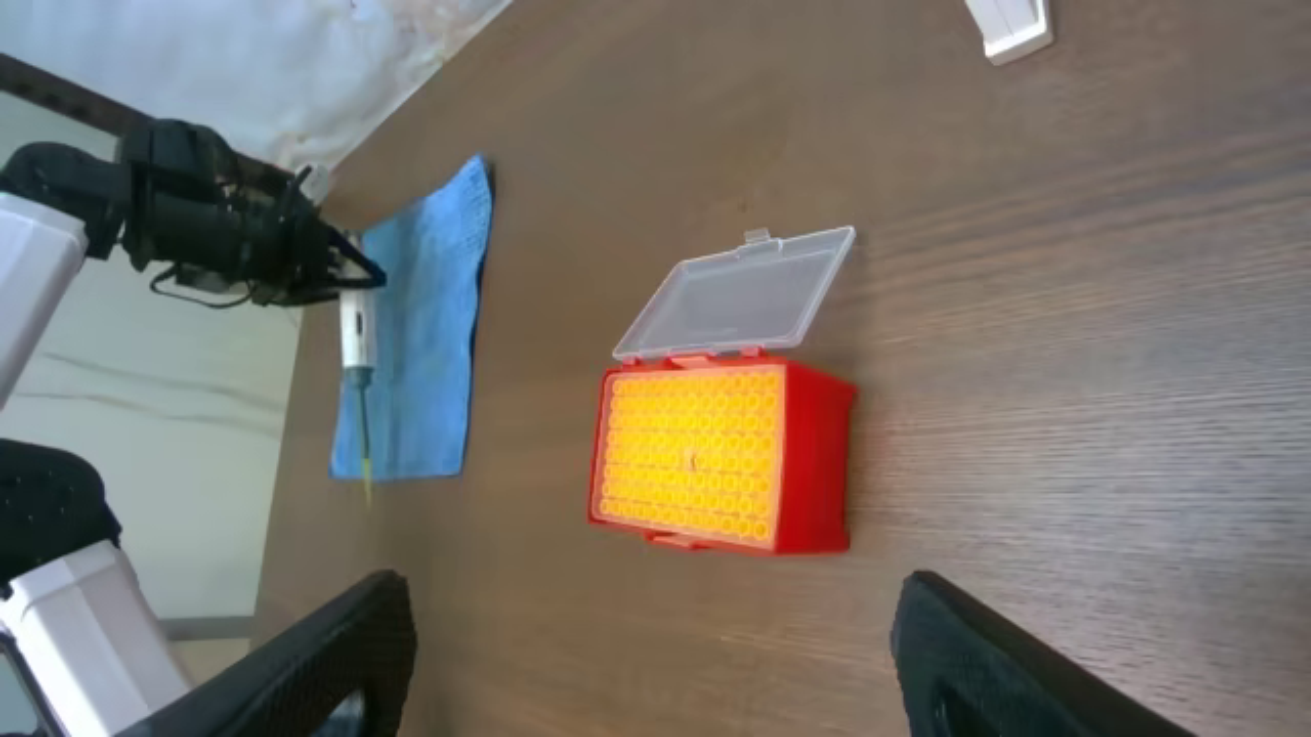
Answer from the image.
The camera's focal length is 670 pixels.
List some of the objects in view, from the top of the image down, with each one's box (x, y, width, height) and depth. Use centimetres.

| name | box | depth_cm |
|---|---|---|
| blue cloth | [330, 156, 162, 325] | 68.8 |
| white plastic object | [612, 225, 242, 135] | 35.9 |
| red pipette tip box | [588, 227, 268, 328] | 31.2 |

